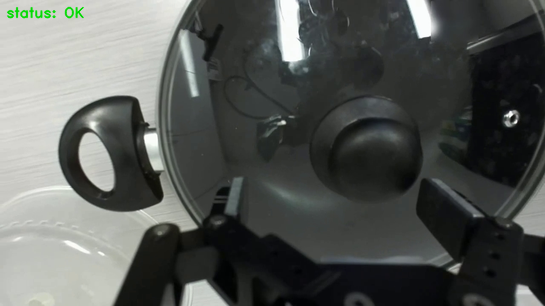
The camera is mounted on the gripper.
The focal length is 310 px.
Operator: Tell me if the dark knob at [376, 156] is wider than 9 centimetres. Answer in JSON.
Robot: {"result": false}
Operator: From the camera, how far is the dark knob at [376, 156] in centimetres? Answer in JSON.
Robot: {"result_cm": 14.9}
